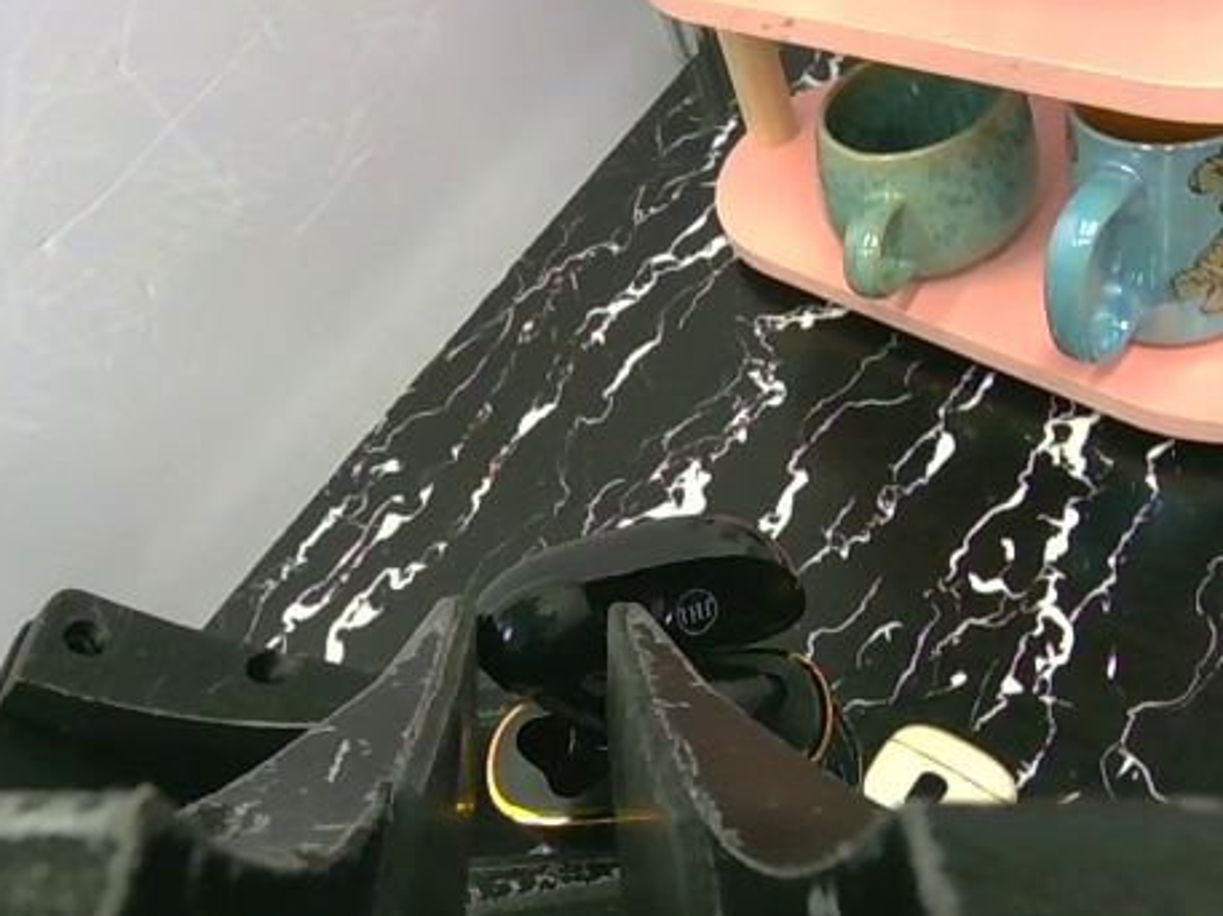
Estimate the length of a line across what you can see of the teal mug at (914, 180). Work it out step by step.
Actual span ≈ 10.2 cm
Edge pixels: (820, 180), (1037, 180)
Span in the image = 1037 - 820 = 217 px
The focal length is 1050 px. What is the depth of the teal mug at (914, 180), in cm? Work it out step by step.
Depth = focal length · actual span / span in the image = 1050 · 10.2 / 217 = 49.4 cm
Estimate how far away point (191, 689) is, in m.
0.183
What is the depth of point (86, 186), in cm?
56.6
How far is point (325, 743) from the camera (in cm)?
9.5
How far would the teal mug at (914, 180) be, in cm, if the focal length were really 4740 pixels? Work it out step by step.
Depth = focal length · actual span / span in the image = 4740 · 10.2 / 217 = 222.8 cm
